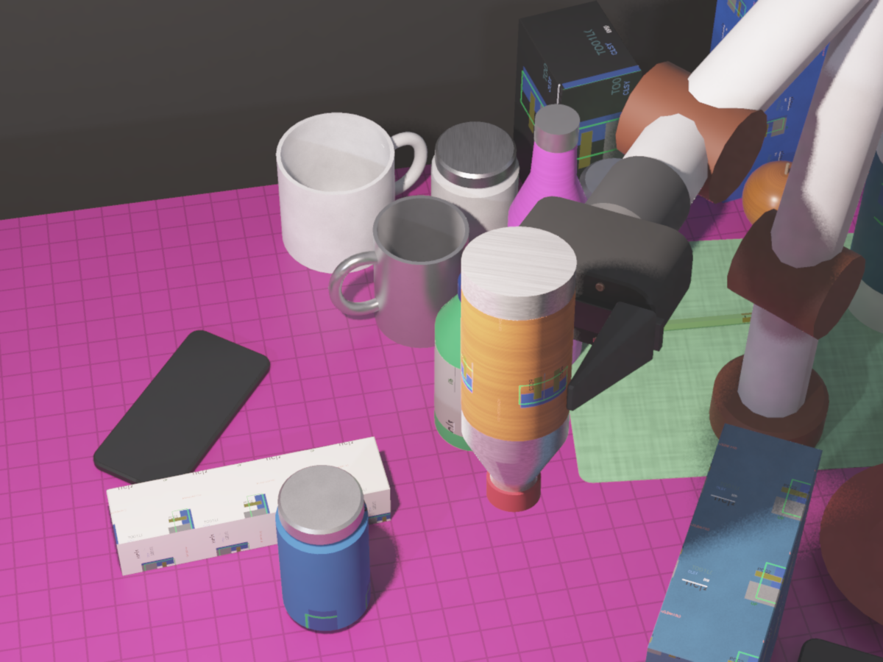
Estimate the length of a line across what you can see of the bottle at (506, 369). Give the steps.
Real size: about 5.6 cm
Endpoints: (461, 369), (571, 369)
Size in pixels = 571 - 461 = 110 px
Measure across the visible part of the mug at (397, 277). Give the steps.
Real size: about 10.7 cm
Endpoints: (377, 324), (432, 196)
Size in pixels = sqrt((432 - 377)^2 + (324 - 196)^2) = 139 px
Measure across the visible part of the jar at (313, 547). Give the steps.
Real size: about 5.9 cm
Endpoints: (278, 549), (369, 546)
Size in pixels = sqrt((369 - 278)^2 + (549 - 546)^2) = 91 px
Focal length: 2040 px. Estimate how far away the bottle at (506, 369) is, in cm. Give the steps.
Depth = focal length * real size / size in pixels = 2040 * 5.6 / 110 = 103.9 cm
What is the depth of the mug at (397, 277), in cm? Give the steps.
Depth = focal length * real size / size in pixels = 2040 * 10.7 / 139 = 157.0 cm
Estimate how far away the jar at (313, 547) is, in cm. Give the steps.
Depth = focal length * real size / size in pixels = 2040 * 5.9 / 91 = 132.3 cm
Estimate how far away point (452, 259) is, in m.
1.479
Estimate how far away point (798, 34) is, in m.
1.205
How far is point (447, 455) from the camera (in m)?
1.473
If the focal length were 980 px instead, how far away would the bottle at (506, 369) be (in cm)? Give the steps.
Depth = focal length * real size / size in pixels = 980 * 5.6 / 110 = 49.9 cm
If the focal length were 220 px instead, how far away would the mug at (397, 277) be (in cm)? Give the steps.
Depth = focal length * real size / size in pixels = 220 * 10.7 / 139 = 16.9 cm
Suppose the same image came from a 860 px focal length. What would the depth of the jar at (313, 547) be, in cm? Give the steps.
Depth = focal length * real size / size in pixels = 860 * 5.9 / 91 = 55.8 cm
